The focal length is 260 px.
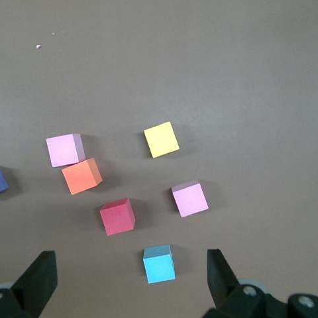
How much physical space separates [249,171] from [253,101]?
16.1cm

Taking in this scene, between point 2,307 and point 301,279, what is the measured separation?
2.313ft

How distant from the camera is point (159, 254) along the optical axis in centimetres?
56.8

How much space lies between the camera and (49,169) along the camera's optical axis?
0.60m

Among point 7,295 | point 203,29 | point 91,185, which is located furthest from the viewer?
point 203,29

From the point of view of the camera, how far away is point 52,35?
57.8 cm

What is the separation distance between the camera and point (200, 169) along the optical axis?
23.75 inches

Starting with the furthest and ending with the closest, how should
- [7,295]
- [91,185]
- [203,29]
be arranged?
[203,29] > [91,185] > [7,295]

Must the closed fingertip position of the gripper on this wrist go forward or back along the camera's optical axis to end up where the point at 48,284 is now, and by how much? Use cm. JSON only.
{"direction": "back", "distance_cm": 2.8}

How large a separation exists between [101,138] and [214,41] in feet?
1.11

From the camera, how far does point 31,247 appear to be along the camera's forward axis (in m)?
0.62

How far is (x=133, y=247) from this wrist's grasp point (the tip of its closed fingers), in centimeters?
48.3

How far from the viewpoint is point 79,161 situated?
1.806ft

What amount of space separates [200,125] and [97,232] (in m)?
0.36

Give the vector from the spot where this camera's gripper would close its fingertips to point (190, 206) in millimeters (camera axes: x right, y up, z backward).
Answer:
(86, -42, -392)

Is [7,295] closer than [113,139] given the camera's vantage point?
Yes

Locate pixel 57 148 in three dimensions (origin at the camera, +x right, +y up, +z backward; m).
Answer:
(-0.218, 0.022, -0.540)

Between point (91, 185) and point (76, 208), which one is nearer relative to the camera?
point (91, 185)

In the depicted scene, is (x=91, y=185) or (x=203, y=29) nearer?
(x=91, y=185)

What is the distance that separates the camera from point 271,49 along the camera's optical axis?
58.3cm

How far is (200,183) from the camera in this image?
0.61 meters

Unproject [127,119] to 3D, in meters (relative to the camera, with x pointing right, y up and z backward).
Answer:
(-0.075, 0.092, -0.596)

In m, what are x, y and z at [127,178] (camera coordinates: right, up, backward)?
(-0.077, -0.046, -0.607)

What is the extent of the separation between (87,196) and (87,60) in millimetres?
321

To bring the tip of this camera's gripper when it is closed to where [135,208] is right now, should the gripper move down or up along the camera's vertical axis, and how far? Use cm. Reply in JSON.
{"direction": "down", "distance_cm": 5.9}

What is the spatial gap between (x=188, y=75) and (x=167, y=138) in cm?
16.0

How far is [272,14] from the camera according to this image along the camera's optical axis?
57.7 cm
